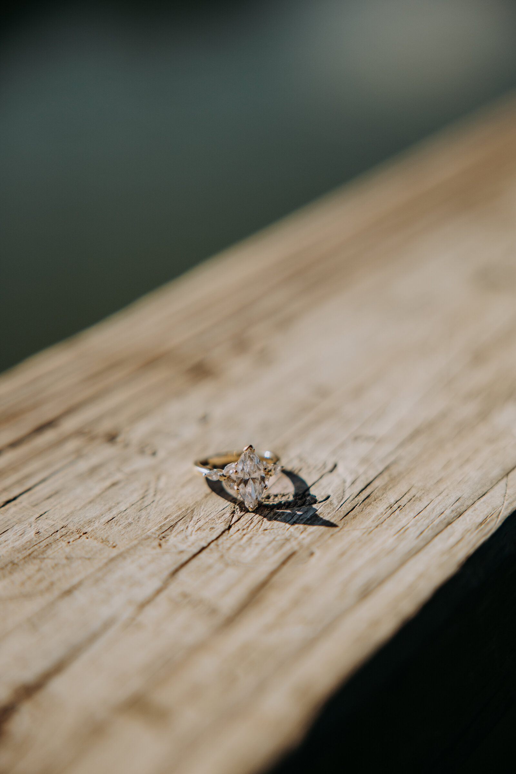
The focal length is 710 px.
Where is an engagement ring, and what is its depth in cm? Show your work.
Position in the image: (241, 472)
Edges: (193, 466), (277, 474)
Size in pixels = sqrt((277 - 193)**2 + (474 - 466)**2) = 84 px
Actual size ~ 1.9 cm
Distance = focal length * actual size / size in pixels = 710 * 1.9 / 84 = 16.1 cm
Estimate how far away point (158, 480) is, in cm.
16.8
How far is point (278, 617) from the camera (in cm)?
12.4
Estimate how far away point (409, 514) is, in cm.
14.8
